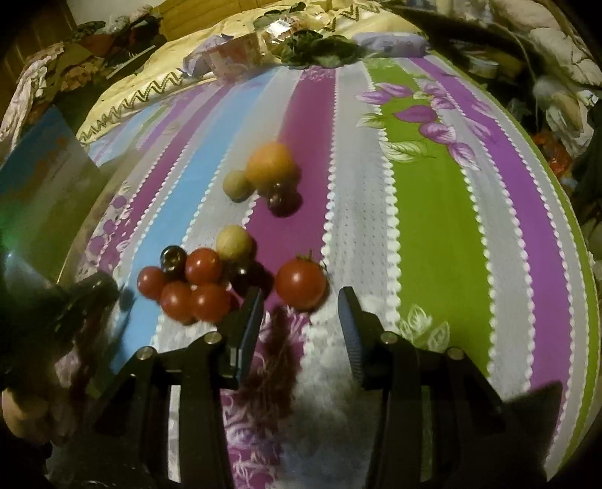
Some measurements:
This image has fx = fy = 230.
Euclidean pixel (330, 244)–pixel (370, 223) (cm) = 3.0
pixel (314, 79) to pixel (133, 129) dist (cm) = 47.4
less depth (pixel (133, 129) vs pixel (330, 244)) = pixel (330, 244)
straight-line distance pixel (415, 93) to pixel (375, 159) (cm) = 14.0
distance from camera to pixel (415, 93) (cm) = 20.9
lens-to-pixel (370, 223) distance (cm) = 14.7
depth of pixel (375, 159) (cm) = 17.3
